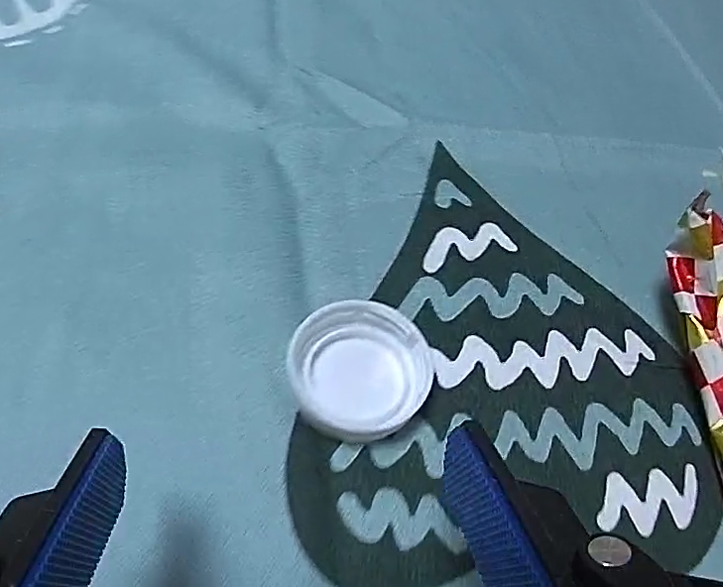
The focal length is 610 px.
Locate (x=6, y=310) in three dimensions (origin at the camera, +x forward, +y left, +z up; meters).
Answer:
(0.170, 0.111, -0.006)

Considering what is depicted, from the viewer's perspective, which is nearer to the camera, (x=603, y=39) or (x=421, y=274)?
(x=421, y=274)

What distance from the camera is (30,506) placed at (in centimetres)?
8.2

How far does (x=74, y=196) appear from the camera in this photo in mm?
197

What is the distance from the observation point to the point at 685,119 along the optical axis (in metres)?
0.278

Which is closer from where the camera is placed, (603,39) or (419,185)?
(419,185)

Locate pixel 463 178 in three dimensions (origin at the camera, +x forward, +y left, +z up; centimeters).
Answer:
(22.7, -3.9, 4.3)

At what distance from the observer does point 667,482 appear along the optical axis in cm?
17.2

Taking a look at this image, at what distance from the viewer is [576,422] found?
0.589 feet

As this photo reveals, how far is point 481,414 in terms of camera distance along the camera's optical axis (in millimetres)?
177

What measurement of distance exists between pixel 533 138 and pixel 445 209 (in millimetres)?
63

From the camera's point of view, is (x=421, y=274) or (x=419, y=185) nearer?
(x=421, y=274)

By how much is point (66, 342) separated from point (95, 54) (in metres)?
0.146

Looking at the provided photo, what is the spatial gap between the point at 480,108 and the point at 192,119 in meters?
0.121

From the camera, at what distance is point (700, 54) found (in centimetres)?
32.3

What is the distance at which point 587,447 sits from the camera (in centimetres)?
17.5
